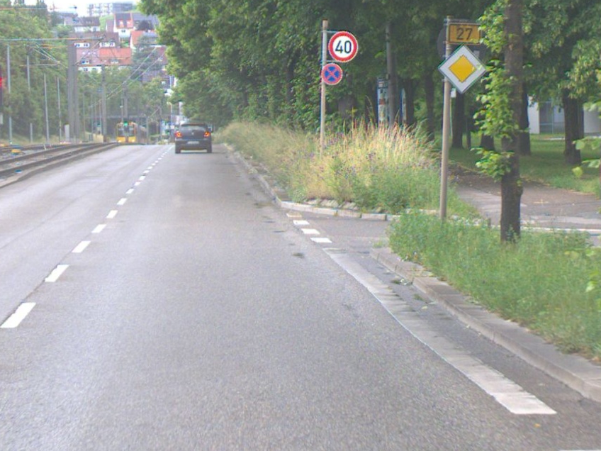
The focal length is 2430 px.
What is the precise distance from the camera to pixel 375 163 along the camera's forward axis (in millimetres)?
42105

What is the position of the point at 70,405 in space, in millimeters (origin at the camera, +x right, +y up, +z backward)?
(-1245, -971, -13132)

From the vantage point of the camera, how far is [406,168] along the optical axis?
136ft

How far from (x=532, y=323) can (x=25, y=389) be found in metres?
5.24

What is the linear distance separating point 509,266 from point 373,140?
25.9 meters

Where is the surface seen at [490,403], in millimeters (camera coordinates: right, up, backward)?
(1045, -975, -13443)

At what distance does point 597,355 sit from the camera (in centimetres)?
1536

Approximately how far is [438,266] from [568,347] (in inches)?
344

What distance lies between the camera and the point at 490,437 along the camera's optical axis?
11956 millimetres

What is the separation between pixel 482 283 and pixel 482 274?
0.30 meters

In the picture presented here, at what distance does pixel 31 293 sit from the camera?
2160 centimetres

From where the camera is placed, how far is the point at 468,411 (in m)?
13.0

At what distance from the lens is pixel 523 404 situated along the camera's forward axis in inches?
523

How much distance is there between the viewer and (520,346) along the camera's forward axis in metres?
16.9

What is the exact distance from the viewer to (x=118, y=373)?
1501 centimetres

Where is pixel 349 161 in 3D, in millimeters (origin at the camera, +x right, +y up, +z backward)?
(869, 1147, -43749)

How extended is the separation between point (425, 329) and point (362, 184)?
2442 centimetres
